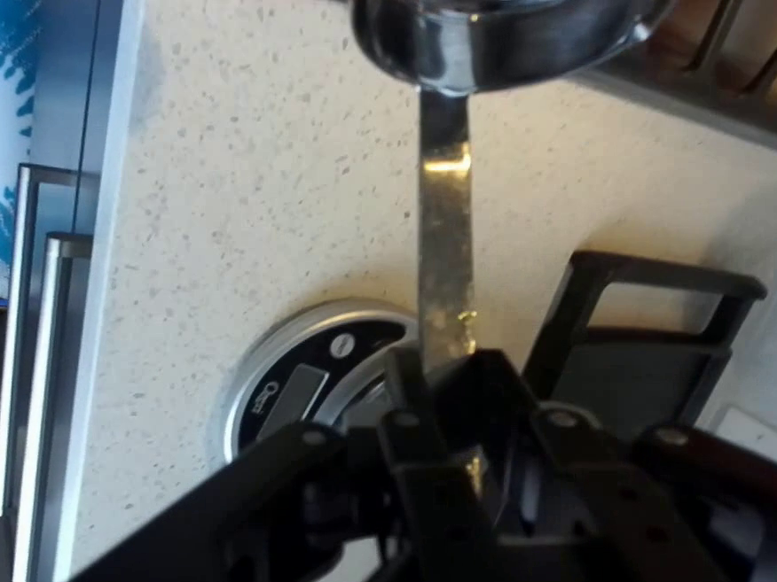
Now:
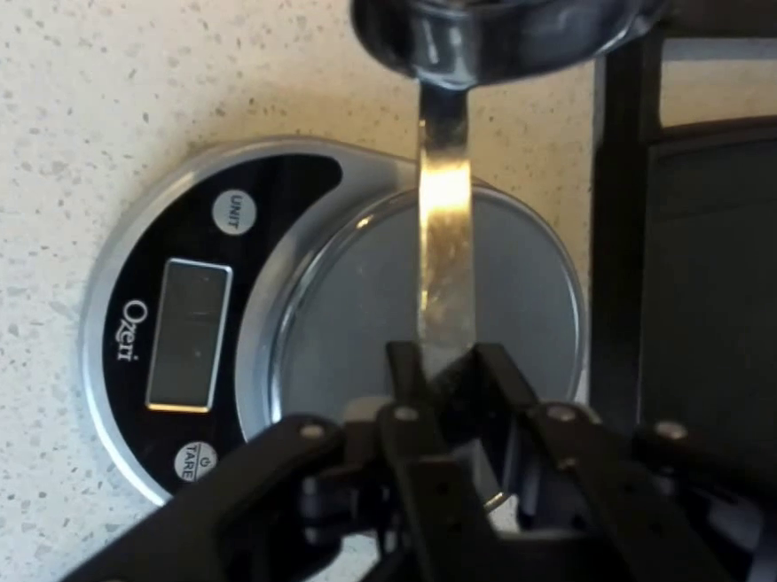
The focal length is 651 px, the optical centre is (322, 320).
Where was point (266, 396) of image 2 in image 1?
hidden
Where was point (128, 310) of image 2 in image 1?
[267, 387]
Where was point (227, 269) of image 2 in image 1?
[326, 374]
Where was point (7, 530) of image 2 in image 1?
[146, 482]
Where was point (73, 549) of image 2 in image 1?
[174, 499]
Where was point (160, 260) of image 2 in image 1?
[294, 364]
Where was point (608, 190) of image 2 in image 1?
[541, 354]
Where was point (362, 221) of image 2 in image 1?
hidden
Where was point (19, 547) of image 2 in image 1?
[148, 493]
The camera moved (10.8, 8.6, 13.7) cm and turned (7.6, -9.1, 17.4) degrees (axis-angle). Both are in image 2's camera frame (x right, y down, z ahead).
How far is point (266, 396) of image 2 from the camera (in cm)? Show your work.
Match in image 1: hidden, so can't triangulate
Estimated depth ~ 22.5 cm
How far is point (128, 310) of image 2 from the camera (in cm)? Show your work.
Match in image 1: (267, 387)
Lens distortion: small
With the camera's turn undone = (267, 387) rotated by (-7.6, 9.1, -17.4) degrees = (406, 473)
Parallax in x = 406 - 128 = 278 px
Pixels from centre = 406 - 322 = 84 px
Depth = (focal length * move right - pixels from centre * move ahead) / parallax = (651 * 10.8 - 84 * 13.7) / 278 = (7030.8 - 1150.8) / 278 = 5880 / 278 = 21.2 cm
